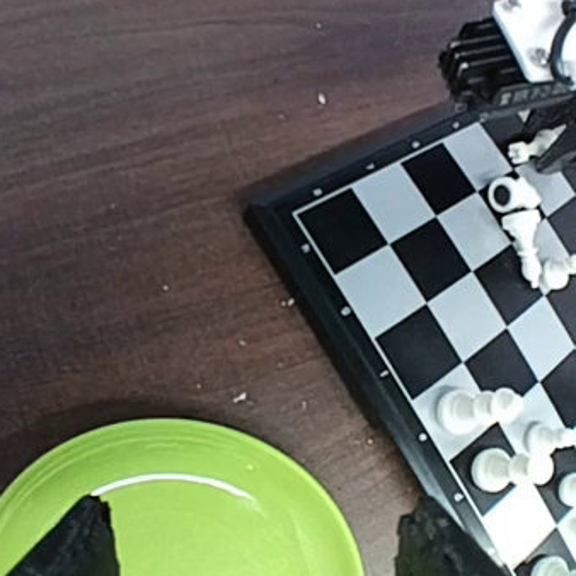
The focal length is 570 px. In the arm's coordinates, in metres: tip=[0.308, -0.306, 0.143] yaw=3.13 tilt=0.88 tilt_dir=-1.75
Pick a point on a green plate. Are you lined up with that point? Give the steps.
Green plate: at (230, 535)
Spot straight below the gripper: (190, 501)
Gap right in the picture ≈ 0.016 m
Gap up in the picture ≈ -0.014 m
Picture right, in the arm's axes = (cos(yaw), sin(yaw)) = (cos(3.13), sin(3.13)) = (-1.000, 0.012)
Picture up, in the arm's axes = (-sin(yaw), cos(yaw)) = (-0.012, -1.000)
Move = gap right * picture right + gap up * picture up = 0.016 * (-1.000, 0.012) + (-0.014) * (-0.012, -1.000) = (-0.016, 0.014) m
New position = tip + move = (0.308, -0.306) + (-0.016, 0.014) = (0.292, -0.292) m
Distance to move = sqrt((-0.016)^2 + 0.014^2) = 0.021 m
Lined up (within 0.02 m)? 0.021 >= 0.02, so no
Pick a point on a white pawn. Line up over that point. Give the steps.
White pawn: at (496, 469)
Spot straight below the gripper: (190, 501)
Gap right in the picture ≈ 0.128 m
Gap up in the picture ≈ 0.008 m
Picture right, in the arm's axes = (cos(yaw), sin(yaw)) = (cos(3.13), sin(3.13)) = (-1.000, 0.012)
Picture up, in the arm's axes = (-sin(yaw), cos(yaw)) = (-0.012, -1.000)
Move = gap right * picture right + gap up * picture up = 0.128 * (-1.000, 0.012) + 0.008 * (-0.012, -1.000) = (-0.128, -0.006) m
New position = tip + move = (0.308, -0.306) + (-0.128, -0.006) = (0.180, -0.312) m
Distance to move = sqrt((-0.128)^2 + (-0.006)^2) = 0.128 m
Lined up already (within 0.02 m)? 0.128 >= 0.02, so no
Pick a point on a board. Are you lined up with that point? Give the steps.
Board: at (385, 242)
Spot straight below the gripper: (190, 501)
Gap right in the picture ≈ 0.082 m
Gap up in the picture ≈ 0.112 m
Picture right, in the arm's axes = (cos(yaw), sin(yaw)) = (cos(3.13), sin(3.13)) = (-1.000, 0.012)
Picture up, in the arm's axes = (-sin(yaw), cos(yaw)) = (-0.012, -1.000)
Move = gap right * picture right + gap up * picture up = 0.082 * (-1.000, 0.012) + 0.112 * (-0.012, -1.000) = (-0.083, -0.111) m
New position = tip + move = (0.308, -0.306) + (-0.083, -0.111) = (0.225, -0.417) m
Distance to move = sqrt((-0.083)^2 + (-0.111)^2) = 0.139 m
Lined up (within 0.02 m)? 0.139 >= 0.02, so no
